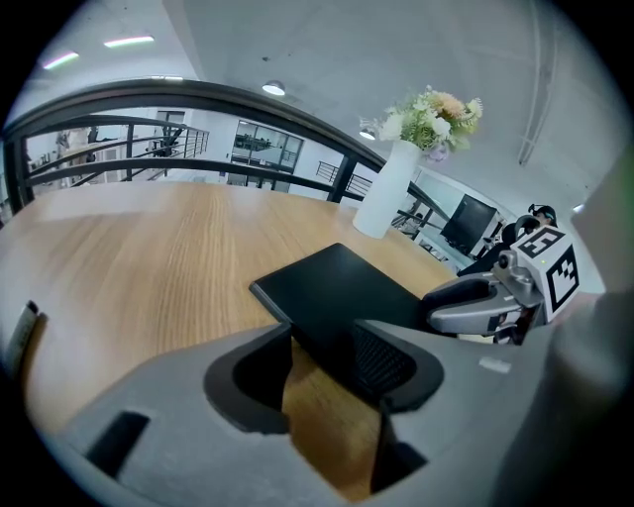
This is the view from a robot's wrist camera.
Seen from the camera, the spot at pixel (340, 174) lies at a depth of 643 mm.
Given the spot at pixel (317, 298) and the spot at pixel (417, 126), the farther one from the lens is the spot at pixel (417, 126).
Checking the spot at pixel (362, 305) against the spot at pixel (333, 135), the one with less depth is the spot at pixel (362, 305).
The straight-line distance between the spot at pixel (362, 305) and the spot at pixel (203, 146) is 6808 mm.
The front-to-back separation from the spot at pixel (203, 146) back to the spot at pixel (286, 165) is 2226 mm.
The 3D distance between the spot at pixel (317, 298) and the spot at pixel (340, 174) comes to 657 mm.
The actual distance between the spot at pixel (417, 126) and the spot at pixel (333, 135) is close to 345 mm.
